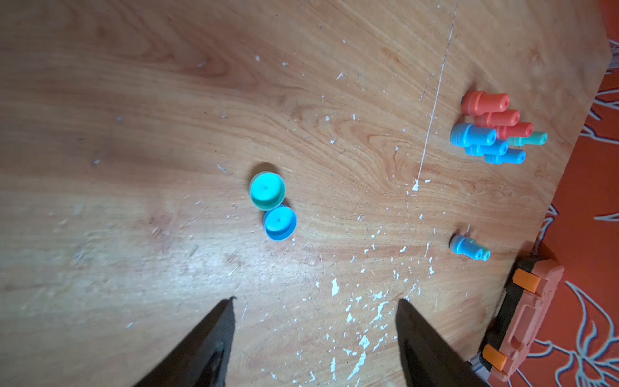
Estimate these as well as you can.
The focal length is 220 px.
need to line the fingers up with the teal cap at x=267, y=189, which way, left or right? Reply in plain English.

To bring the tool in line with the teal cap at x=267, y=189, nudge it left.

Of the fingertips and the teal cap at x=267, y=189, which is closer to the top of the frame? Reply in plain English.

The teal cap at x=267, y=189 is nearer the top of the frame than the fingertips.

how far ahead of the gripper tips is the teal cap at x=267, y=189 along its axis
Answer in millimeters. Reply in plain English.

The axial distance from the jaws to the teal cap at x=267, y=189 is 81 mm.

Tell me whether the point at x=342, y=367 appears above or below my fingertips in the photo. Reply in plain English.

The point at x=342, y=367 appears below the fingertips in the photo.

